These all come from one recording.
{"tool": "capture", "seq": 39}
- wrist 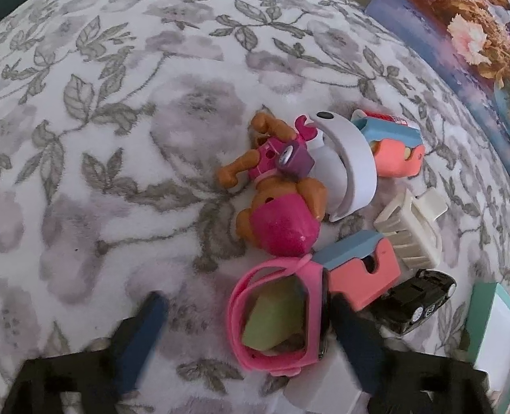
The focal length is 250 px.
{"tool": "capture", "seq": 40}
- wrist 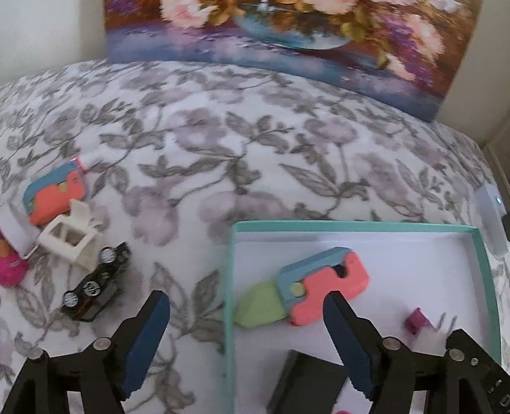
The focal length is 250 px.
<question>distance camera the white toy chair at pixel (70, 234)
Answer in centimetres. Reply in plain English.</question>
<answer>Approximately 16.1 centimetres.</answer>
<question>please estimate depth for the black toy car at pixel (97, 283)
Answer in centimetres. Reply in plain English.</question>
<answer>The depth is 13.7 centimetres.</answer>
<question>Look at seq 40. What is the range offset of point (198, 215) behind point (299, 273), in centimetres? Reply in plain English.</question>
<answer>3.6 centimetres behind.</answer>
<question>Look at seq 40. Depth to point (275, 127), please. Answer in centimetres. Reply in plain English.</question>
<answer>It's 27.0 centimetres away.</answer>
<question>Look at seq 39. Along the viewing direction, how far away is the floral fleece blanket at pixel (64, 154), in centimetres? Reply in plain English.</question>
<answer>Roughly 12.4 centimetres.</answer>
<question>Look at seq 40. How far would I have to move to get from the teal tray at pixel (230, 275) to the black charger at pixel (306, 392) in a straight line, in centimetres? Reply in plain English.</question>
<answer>roughly 9.1 centimetres</answer>
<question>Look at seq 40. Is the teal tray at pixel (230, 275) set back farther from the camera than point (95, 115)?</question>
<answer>No.</answer>
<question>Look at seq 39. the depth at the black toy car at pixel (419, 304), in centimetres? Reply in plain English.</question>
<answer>Around 11.8 centimetres.</answer>
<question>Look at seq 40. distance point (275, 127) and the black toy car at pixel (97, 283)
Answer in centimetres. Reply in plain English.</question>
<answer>I'd say 23.3 centimetres.</answer>
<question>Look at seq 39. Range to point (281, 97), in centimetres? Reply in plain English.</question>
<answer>It's roughly 16.7 centimetres from the lens.</answer>
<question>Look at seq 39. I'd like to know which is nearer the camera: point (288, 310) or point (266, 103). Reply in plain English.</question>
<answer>Point (288, 310) is nearer the lens.</answer>
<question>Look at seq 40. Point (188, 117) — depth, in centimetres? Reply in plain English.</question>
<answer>Approximately 26.4 centimetres.</answer>
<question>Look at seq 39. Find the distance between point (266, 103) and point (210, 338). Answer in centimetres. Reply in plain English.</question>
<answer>Around 15.3 centimetres.</answer>
